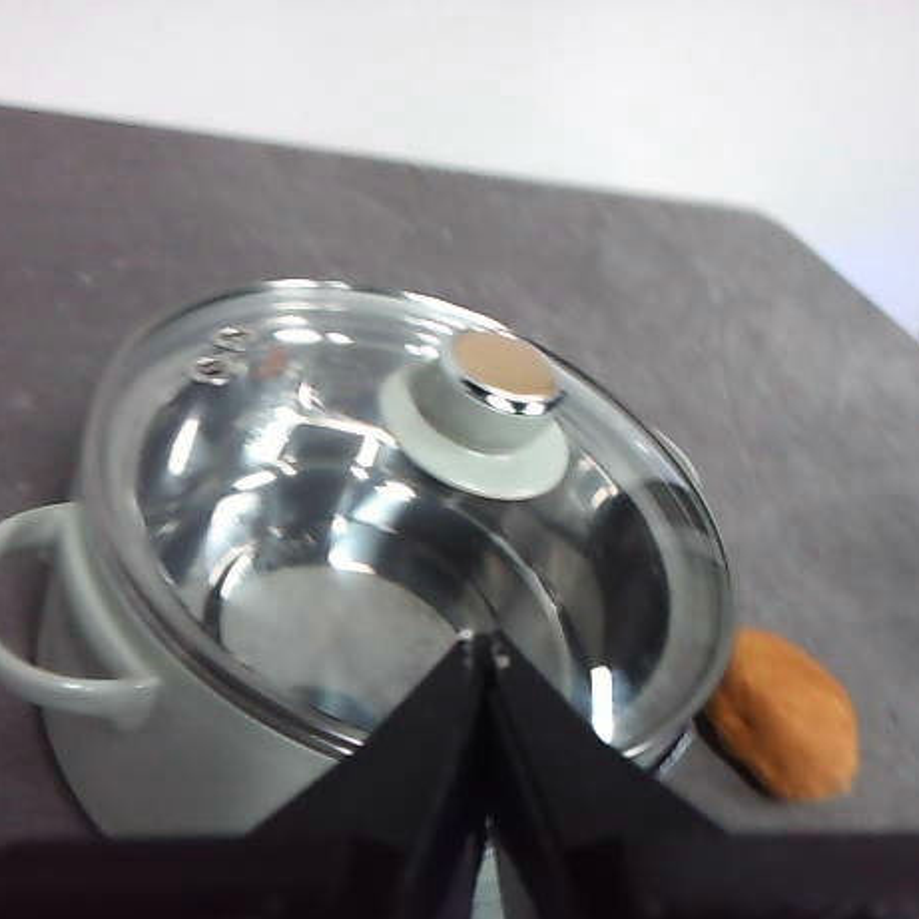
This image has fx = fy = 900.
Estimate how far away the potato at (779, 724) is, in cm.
45.0
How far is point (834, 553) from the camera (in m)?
0.650
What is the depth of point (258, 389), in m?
0.365
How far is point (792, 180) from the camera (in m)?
1.154
